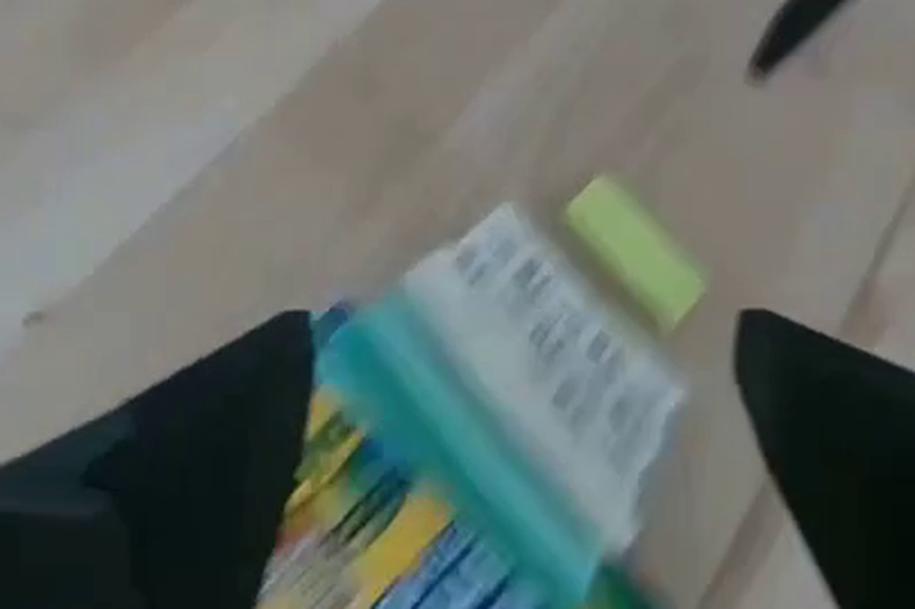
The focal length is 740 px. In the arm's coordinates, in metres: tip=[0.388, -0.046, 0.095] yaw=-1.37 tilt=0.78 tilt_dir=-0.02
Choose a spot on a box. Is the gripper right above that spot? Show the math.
Box: pixel (480, 428)
Where the gripper would land: (454, 408)
Offset right in the image: about 0.005 m
Offset up in the image: about -0.004 m
Image right, in the arm's axes = (cos(yaw), sin(yaw)) = (cos(-1.37), sin(-1.37)) = (0.199, -0.980)
Image up, in the arm's axes = (-sin(yaw), cos(yaw)) = (0.980, 0.199)
Move = offset right * image right + offset up * image up = 0.005 * (0.199, -0.980) + (-0.004) * (0.980, 0.199) = (-0.003, -0.006) m
Goal = tip + move = (0.388, -0.046) + (-0.003, -0.006) = (0.385, -0.052) m
Distance to move = sqrt((-0.003)^2 + (-0.006)^2) = 0.007 m
Lined up (within 0.02 m)? 0.007 < 0.02, so yes
